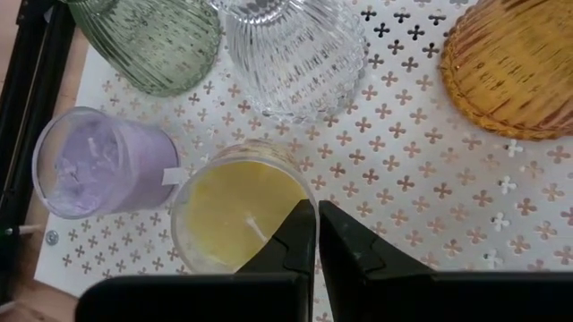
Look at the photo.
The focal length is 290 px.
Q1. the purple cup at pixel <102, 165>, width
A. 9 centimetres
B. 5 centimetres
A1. B. 5 centimetres

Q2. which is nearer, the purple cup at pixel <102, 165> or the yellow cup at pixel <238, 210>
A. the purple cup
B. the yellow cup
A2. B. the yellow cup

